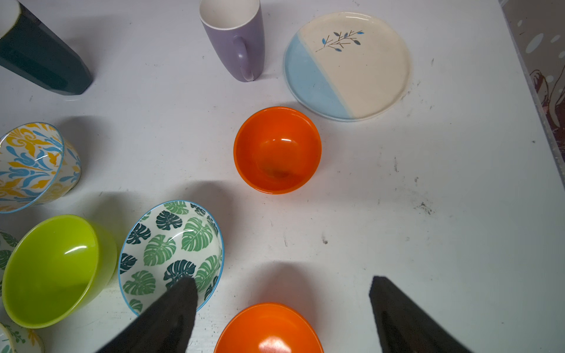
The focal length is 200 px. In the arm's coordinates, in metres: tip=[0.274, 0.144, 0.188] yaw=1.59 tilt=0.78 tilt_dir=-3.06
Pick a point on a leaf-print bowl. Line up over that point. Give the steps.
Leaf-print bowl: at (173, 244)
Spot straight below the gripper: (291, 259)
Offset right in the image ≈ -0.153 m
Offset up in the image ≈ 0.017 m
Image right, in the arm's axes = (cos(yaw), sin(yaw)) = (cos(1.59), sin(1.59)) = (-0.019, 1.000)
Image up, in the arm's axes = (-sin(yaw), cos(yaw)) = (-1.000, -0.019)
Move = offset right · image right + offset up · image up = -0.153 · (-0.019, 1.000) + 0.017 · (-1.000, -0.019) = (-0.014, -0.153) m
New position = tip + move = (0.274, 0.144) + (-0.014, -0.153) = (0.260, -0.009) m
Length of the move = √((-0.014)² + (-0.153)²) = 0.154 m
Lined up already (within 0.02 m)? 0.154 ≥ 0.02, so no
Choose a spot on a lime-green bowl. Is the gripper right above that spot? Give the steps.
Lime-green bowl: at (61, 262)
Spot straight below the gripper: (291, 259)
Offset right in the image ≈ -0.293 m
Offset up in the image ≈ -0.004 m
Image right, in the arm's axes = (cos(yaw), sin(yaw)) = (cos(1.59), sin(1.59)) = (-0.019, 1.000)
Image up, in the arm's axes = (-sin(yaw), cos(yaw)) = (-1.000, -0.019)
Move = offset right · image right + offset up · image up = -0.293 · (-0.019, 1.000) + (-0.004) · (-1.000, -0.019) = (0.010, -0.293) m
New position = tip + move = (0.274, 0.144) + (0.010, -0.293) = (0.284, -0.149) m
Length of the move = √(0.010² + (-0.293)²) = 0.293 m
Lined up (within 0.02 m)? 0.293 ≥ 0.02, so no
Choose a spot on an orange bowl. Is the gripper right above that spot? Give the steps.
Orange bowl: at (277, 146)
Spot straight below the gripper: (291, 259)
Offset right in the image ≈ -0.019 m
Offset up in the image ≈ 0.148 m
Image right, in the arm's axes = (cos(yaw), sin(yaw)) = (cos(1.59), sin(1.59)) = (-0.019, 1.000)
Image up, in the arm's axes = (-sin(yaw), cos(yaw)) = (-1.000, -0.019)
Move = offset right · image right + offset up · image up = -0.019 · (-0.019, 1.000) + 0.148 · (-1.000, -0.019) = (-0.148, -0.022) m
New position = tip + move = (0.274, 0.144) + (-0.148, -0.022) = (0.126, 0.122) m
Length of the move = √((-0.148)² + (-0.022)²) = 0.150 m
Lined up (within 0.02 m)? 0.150 ≥ 0.02, so no
